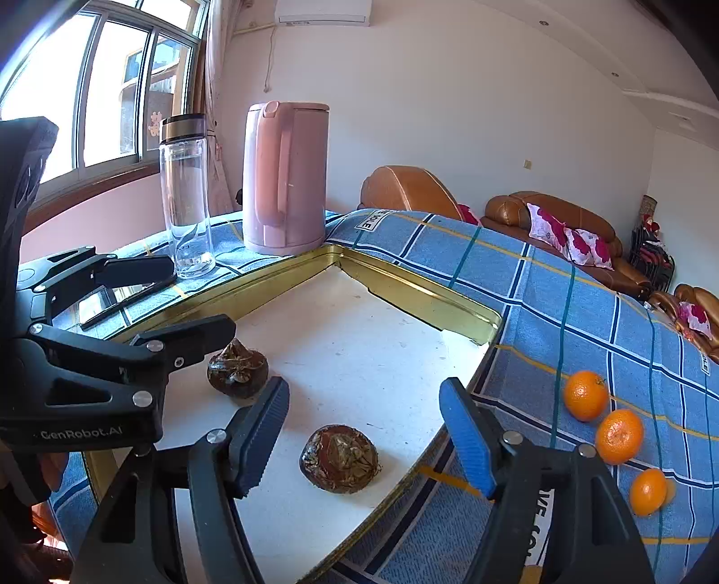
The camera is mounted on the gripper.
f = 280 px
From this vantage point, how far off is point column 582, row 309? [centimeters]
About 26.6 cm.
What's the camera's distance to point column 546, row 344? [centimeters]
I'd estimate 24.8 cm.
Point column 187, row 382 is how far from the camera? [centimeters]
Estimated at 17.3 cm.
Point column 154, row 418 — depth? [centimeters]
That's 6.2 cm.
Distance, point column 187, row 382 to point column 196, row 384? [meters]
approx 0.009 m
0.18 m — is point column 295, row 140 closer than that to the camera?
No.
